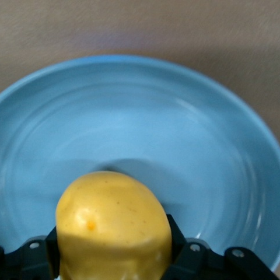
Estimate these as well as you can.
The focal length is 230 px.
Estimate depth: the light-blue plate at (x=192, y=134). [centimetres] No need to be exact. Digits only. 14
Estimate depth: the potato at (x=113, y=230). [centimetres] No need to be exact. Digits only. 11
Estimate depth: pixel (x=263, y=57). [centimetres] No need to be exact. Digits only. 12
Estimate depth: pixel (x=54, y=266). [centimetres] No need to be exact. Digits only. 11
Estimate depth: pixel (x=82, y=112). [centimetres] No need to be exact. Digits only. 13
